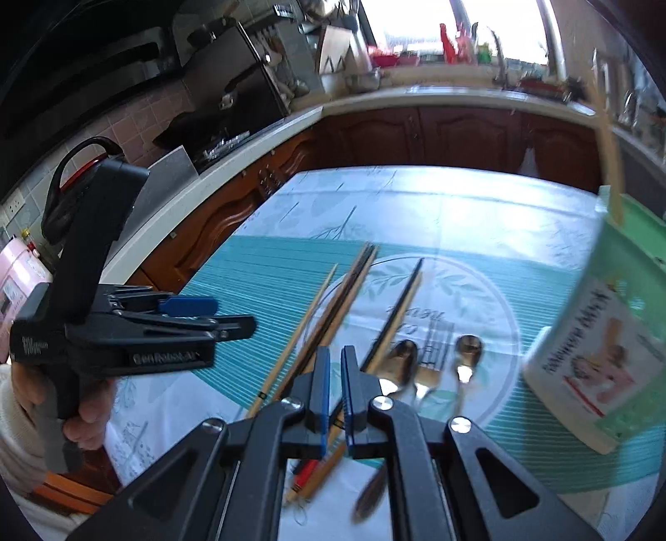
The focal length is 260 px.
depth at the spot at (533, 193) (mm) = 281
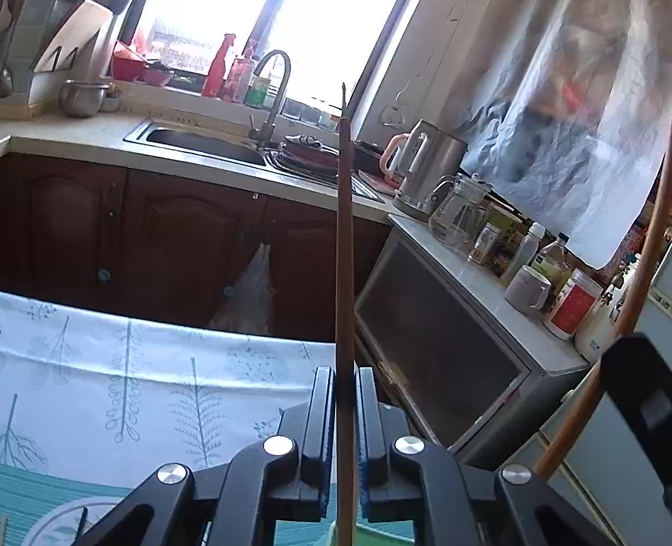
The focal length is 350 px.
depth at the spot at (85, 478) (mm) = 195
